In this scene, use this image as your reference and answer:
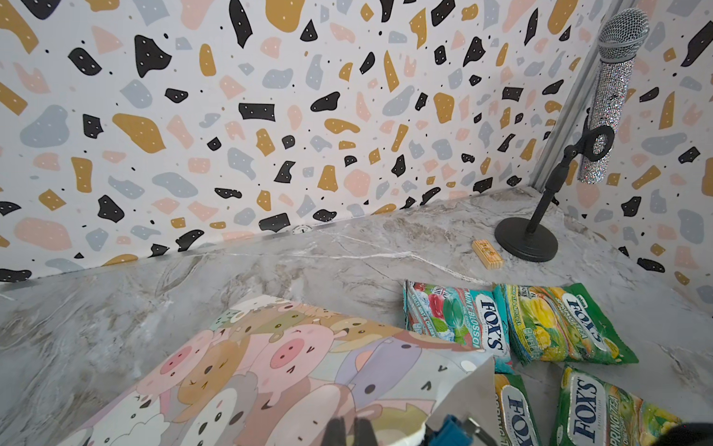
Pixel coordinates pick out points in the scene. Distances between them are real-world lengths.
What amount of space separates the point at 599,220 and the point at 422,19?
1.850 ft

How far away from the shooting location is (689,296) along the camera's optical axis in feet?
1.93

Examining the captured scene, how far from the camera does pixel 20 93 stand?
1.244ft

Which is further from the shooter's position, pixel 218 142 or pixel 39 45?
pixel 218 142

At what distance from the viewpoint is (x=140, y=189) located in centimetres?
48.3

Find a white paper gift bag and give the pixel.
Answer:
[250,392]

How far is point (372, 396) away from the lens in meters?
0.14

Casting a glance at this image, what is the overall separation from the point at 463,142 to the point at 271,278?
47.2 cm

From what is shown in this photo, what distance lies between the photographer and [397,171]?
0.66 metres

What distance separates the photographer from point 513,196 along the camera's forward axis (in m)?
0.76

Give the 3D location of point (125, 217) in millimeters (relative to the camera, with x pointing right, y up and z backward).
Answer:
(-360, 5, -496)

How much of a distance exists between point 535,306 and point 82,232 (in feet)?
2.25

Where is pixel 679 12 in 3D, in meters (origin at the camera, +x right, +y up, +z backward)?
(0.548, 0.329, -0.584)

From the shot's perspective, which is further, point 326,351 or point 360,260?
point 360,260

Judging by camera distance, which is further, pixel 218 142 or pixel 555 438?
pixel 218 142

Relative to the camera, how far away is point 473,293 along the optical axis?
473 mm

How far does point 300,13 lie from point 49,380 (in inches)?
20.80

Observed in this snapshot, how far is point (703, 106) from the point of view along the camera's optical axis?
1.848 ft
